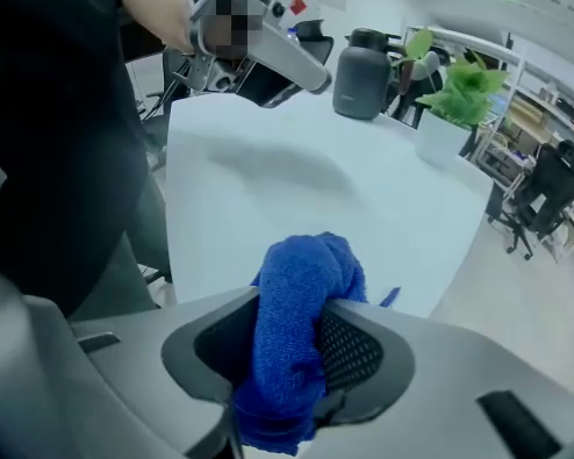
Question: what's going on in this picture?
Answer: a gripper is holding a blue cloth by a white table with a dark jug and a potted plant on it, in what looks like an office or lab.

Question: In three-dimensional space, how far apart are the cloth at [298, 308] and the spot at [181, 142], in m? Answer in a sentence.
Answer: The actual distance between the cloth at [298, 308] and the spot at [181, 142] is close to 0.334 metres.

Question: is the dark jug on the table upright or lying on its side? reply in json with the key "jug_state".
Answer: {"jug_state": "upright"}

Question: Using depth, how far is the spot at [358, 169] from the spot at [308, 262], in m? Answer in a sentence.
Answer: The spot at [358, 169] and the spot at [308, 262] are 0.189 metres apart.

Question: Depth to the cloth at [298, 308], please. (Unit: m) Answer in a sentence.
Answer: Measured from the camera, the cloth at [298, 308] is 0.082 metres away.

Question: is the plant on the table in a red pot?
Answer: no, the plant's pot is white.

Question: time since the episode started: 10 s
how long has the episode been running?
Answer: it's been running for 10 seconds.

